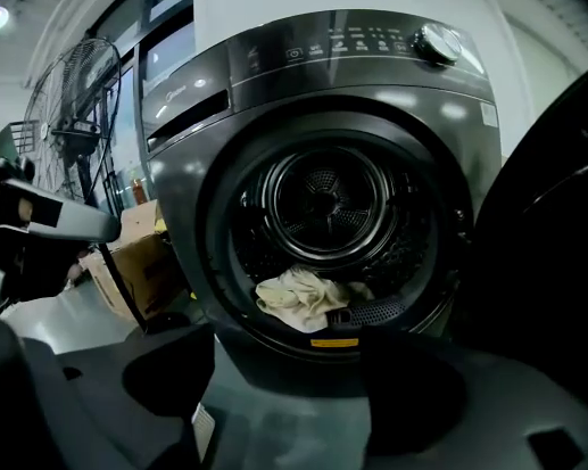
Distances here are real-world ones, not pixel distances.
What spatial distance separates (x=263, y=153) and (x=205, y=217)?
0.140 metres

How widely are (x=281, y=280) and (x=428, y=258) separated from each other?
0.979ft

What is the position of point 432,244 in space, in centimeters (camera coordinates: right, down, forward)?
(23.3, 1.3, 24.6)

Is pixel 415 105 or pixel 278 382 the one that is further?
pixel 278 382

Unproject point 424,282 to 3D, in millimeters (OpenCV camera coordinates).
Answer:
(237, 83, 263)

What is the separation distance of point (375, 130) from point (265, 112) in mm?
134

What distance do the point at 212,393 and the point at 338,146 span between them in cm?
78.3

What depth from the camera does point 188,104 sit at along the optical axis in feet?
0.629

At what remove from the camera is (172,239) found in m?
0.289

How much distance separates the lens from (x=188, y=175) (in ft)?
0.758

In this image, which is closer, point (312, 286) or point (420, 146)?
point (420, 146)

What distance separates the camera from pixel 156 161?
23.4 cm

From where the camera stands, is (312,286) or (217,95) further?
(312,286)

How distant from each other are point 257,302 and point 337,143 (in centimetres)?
31.8

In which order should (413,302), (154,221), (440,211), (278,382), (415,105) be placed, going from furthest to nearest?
1. (154,221)
2. (278,382)
3. (413,302)
4. (440,211)
5. (415,105)

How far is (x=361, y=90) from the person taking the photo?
15.6cm

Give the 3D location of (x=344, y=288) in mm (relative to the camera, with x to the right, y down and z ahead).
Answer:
(114, 120, 370)

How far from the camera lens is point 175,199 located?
0.829 ft

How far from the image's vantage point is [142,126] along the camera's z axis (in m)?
0.222

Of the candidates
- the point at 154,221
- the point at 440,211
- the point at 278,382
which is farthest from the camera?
the point at 154,221

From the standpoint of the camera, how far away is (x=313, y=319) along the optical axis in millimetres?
324

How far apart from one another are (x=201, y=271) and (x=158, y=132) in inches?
10.39

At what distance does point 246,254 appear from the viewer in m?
0.335
